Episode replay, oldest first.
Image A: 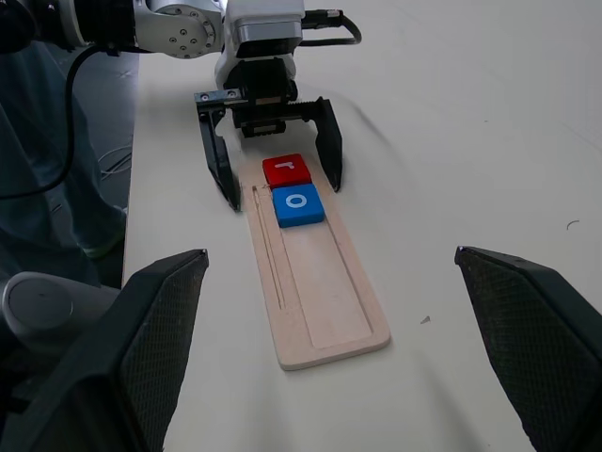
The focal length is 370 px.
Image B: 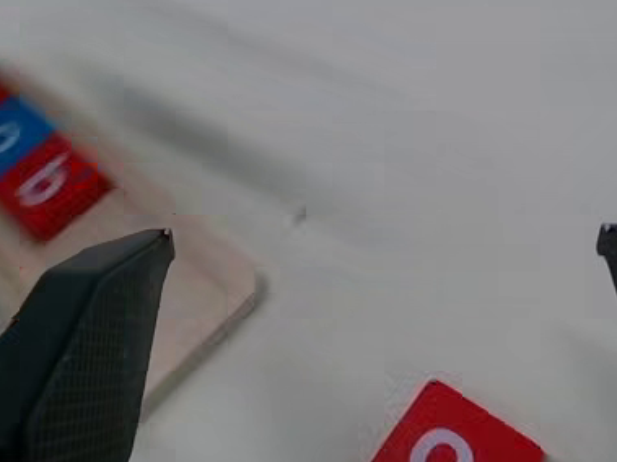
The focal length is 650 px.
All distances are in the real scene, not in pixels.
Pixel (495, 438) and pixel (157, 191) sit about 0.14 m from each other.
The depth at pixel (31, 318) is 0.07 m.
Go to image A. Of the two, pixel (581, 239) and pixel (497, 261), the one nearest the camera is pixel (497, 261).
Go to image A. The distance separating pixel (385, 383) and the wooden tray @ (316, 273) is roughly 0.07 m.
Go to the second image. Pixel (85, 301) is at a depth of 0.07 m.
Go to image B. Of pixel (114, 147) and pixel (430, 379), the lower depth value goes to pixel (430, 379).
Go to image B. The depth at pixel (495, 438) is 0.16 m.
